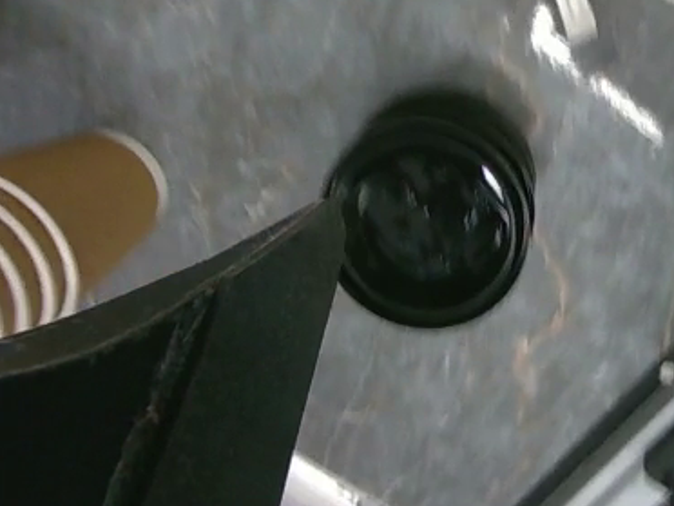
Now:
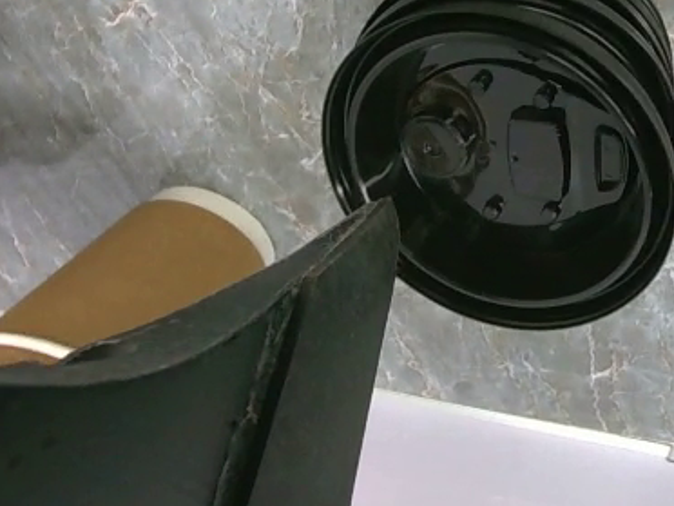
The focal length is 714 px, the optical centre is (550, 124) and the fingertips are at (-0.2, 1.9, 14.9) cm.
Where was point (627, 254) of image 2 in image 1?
[461, 302]
